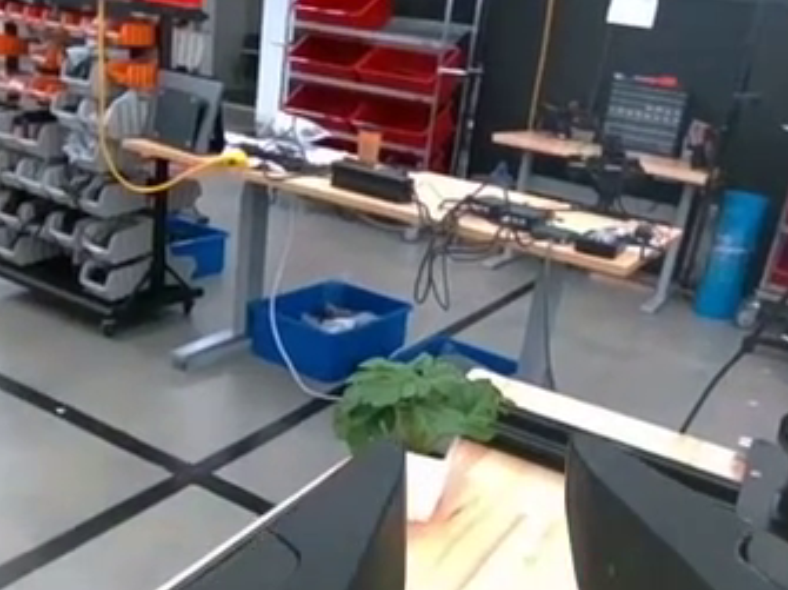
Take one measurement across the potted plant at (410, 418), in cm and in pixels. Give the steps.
Real size ≈ 9.6 cm
Endpoints: (353, 373), (447, 448)
Apparent size = √((447 - 353)² + (448 - 373)²) = 120 px
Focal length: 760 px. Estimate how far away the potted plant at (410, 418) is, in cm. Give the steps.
Distance = focal length · real size / apparent size = 760 · 9.6 / 120 = 60.8 cm
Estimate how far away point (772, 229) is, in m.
3.99
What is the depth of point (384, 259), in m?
4.02
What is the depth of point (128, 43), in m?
2.64
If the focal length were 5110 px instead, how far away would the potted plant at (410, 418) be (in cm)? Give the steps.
Distance = focal length · real size / apparent size = 5110 · 9.6 / 120 = 408.8 cm
